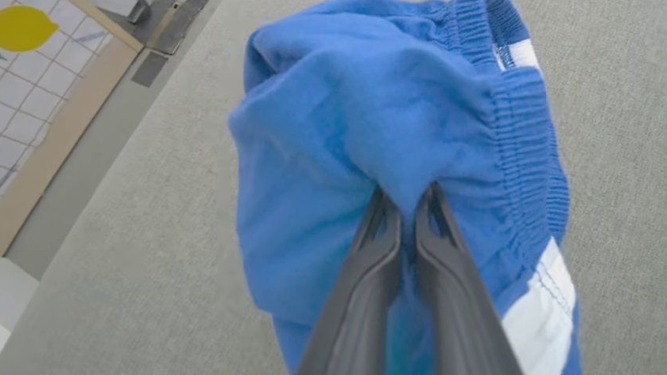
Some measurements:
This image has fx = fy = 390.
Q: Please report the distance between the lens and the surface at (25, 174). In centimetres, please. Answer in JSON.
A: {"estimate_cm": 76.7}
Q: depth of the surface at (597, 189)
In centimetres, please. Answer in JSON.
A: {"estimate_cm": 24.1}
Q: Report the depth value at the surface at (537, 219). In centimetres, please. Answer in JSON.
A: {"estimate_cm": 11.8}
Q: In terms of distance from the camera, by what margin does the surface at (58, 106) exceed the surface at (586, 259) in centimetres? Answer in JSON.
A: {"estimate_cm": 52.7}
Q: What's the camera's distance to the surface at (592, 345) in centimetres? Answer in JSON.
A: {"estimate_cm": 22.3}
